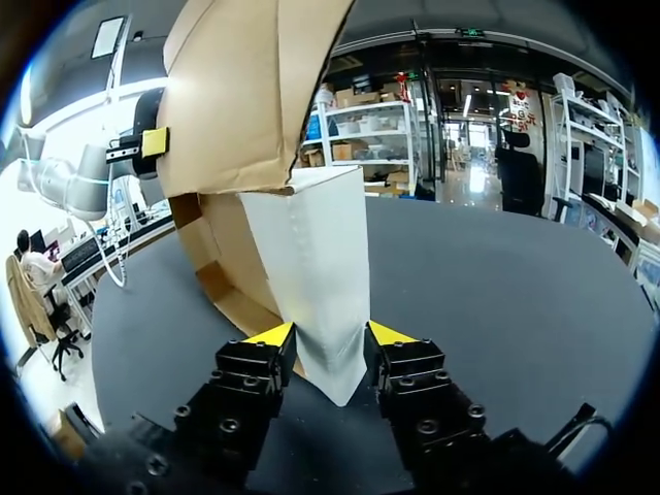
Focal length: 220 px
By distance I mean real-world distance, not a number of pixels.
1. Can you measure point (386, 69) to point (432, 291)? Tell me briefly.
I get 438.3 cm.
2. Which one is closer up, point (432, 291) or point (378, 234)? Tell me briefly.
The closer one is point (432, 291).
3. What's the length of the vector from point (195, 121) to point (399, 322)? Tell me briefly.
Around 21.0 cm.
